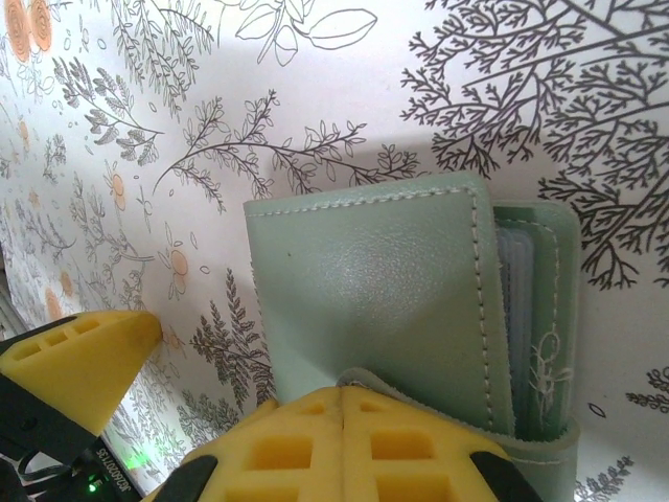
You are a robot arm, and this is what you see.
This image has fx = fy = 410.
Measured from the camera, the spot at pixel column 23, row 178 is 297 millimetres away.
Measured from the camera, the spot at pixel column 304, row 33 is 104 millimetres away.
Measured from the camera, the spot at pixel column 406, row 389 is 83 millimetres away.
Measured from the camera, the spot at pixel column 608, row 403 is 77 millimetres away.
